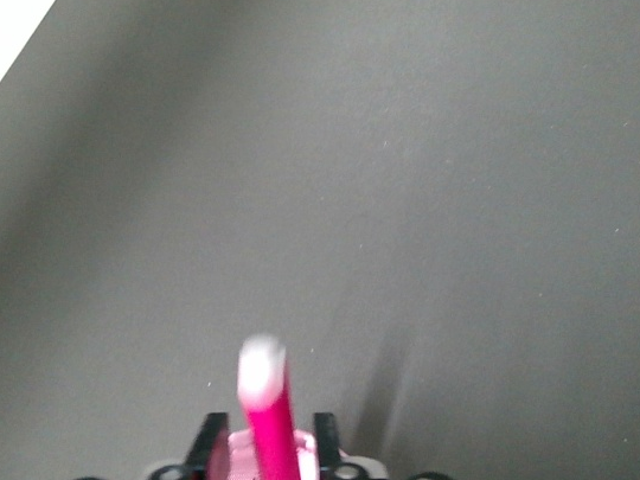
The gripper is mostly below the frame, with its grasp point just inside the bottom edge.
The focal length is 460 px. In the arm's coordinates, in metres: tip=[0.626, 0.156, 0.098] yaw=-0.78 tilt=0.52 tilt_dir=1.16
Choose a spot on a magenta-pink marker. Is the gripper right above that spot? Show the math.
Magenta-pink marker: pixel (273, 469)
Spot straight below the gripper: (317, 465)
Gap right in the picture ≈ 0.011 m, after correcting for the viewing angle (in raw pixels, the point is left of the landing spot)
Gap up in the picture ≈ -0.004 m
Picture right, in the arm's axes = (cos(yaw), sin(yaw)) = (cos(-0.78), sin(-0.78)) = (0.711, -0.703)
Picture up, in the arm's axes = (-sin(yaw), cos(yaw)) = (0.703, 0.711)
Move = gap right × picture right + gap up × picture up = 0.011 × (0.711, -0.703) + (-0.004) × (0.703, 0.711) = (0.005, -0.011) m
New position = tip + move = (0.626, 0.156) + (0.005, -0.011) = (0.631, 0.145) m
Length of the move = √(0.005² + (-0.011)²) = 0.012 m
Lined up (within 0.02 m)? 0.012 < 0.02, so yes
